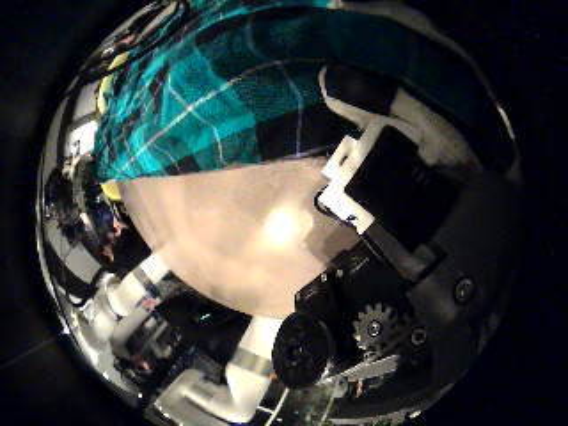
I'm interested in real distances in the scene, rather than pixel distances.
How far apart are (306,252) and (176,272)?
1.142ft

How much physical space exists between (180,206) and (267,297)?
145 millimetres

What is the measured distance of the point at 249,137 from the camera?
7.2 cm

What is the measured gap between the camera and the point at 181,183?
112mm

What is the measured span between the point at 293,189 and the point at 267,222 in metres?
0.03

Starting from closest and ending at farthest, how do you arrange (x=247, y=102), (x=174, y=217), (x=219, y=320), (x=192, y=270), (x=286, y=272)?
(x=247, y=102) < (x=286, y=272) < (x=174, y=217) < (x=192, y=270) < (x=219, y=320)

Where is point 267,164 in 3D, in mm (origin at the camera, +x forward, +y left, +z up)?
(77, 7, 27)

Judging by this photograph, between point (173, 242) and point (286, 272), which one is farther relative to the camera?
point (173, 242)

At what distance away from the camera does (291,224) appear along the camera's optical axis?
8.8 centimetres

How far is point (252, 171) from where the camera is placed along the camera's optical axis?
0.269 feet

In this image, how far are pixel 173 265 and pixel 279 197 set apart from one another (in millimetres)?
329

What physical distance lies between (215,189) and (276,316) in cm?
18.9

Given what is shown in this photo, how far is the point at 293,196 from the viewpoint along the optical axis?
8.0cm

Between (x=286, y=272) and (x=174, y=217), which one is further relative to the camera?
(x=174, y=217)

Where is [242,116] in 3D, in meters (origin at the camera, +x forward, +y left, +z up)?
(0.066, 0.022, 0.054)

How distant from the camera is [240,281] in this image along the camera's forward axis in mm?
145

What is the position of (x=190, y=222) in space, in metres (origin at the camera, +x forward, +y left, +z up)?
(0.132, 0.099, -0.015)

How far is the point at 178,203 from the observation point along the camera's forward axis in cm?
12.7

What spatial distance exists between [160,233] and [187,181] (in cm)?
17.3

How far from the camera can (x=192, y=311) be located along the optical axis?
31.5cm

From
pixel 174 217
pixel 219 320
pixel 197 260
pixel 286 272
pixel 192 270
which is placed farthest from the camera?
pixel 219 320

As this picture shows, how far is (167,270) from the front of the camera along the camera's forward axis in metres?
0.38

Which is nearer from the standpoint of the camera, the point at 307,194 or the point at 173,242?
the point at 307,194
